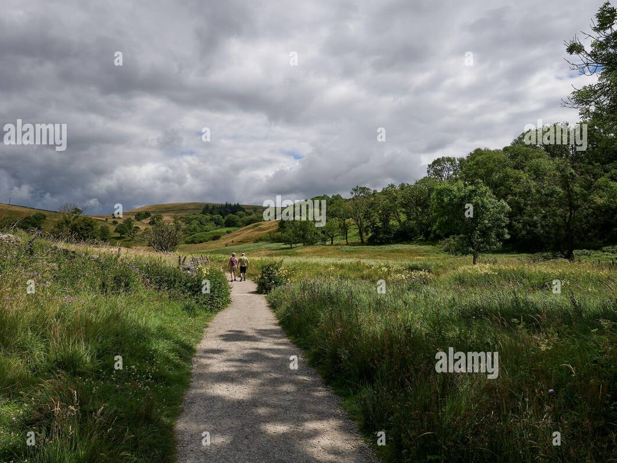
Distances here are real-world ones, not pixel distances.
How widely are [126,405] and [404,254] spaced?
5546 centimetres

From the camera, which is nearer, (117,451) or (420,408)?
(117,451)

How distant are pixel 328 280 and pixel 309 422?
1117 cm

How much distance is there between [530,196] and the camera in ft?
129

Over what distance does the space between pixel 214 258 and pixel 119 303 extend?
37005 mm

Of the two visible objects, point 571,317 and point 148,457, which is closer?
point 148,457

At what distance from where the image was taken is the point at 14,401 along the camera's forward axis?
144 inches

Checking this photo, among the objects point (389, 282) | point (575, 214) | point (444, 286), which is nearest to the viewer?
point (444, 286)

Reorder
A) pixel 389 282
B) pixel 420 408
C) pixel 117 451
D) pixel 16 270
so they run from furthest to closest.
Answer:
pixel 389 282
pixel 16 270
pixel 420 408
pixel 117 451

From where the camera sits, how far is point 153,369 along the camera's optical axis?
17.5ft

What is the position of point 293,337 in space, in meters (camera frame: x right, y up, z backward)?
(-0.42, -2.79, -9.05)

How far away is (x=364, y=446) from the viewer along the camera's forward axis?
3.81m

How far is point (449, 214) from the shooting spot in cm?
3548

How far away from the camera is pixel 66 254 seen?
409 inches

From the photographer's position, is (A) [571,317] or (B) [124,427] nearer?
(B) [124,427]

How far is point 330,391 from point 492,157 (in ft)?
245

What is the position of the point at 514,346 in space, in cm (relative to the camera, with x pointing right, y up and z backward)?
(319, -179, -550)

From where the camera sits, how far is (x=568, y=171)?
108ft

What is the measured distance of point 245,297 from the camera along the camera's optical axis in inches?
674

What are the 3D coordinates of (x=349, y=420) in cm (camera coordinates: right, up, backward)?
(52, -243, -443)

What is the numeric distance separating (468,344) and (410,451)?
3.02 meters

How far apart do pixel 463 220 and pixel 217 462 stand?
34.7 metres

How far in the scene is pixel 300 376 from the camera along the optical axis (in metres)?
6.13
